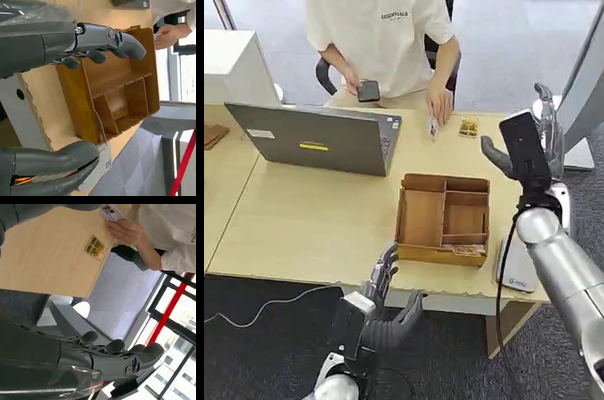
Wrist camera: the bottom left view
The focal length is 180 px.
depth of the card at (110, 212)
Answer: 53.9 cm
am i right that point (159, 297) is further from camera than point (73, 265)
Answer: yes
does point (92, 277) sit closer to the lens than point (93, 310) does
Answer: yes
I'm trying to figure out if point (34, 247) or point (72, 322) is closer to the camera. Which?
Answer: point (34, 247)
What's the depth of point (60, 260) in this frame?
Answer: 51.4 cm
